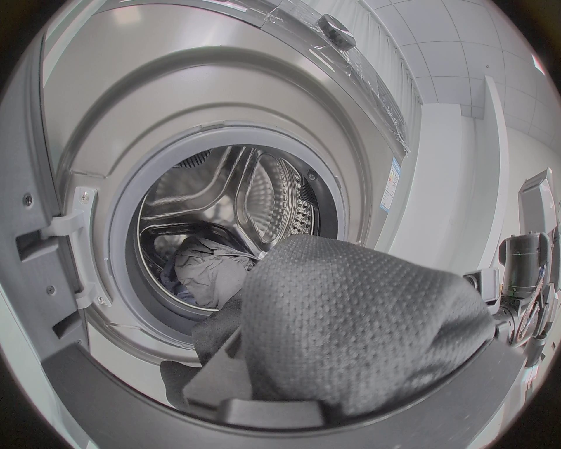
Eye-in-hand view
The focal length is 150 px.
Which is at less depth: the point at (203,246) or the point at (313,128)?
The point at (313,128).
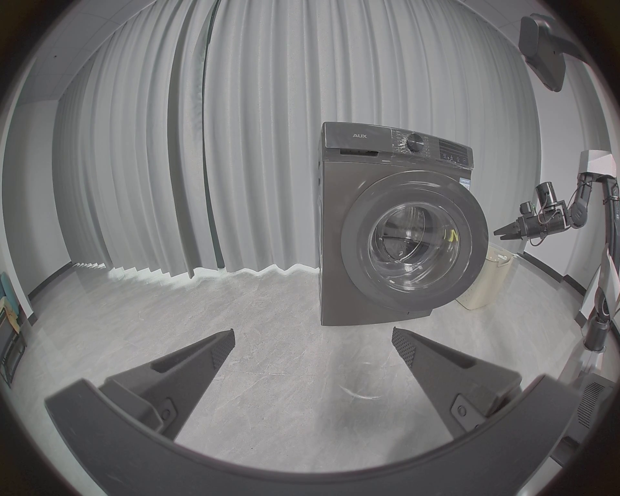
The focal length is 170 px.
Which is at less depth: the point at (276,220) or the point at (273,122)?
The point at (273,122).
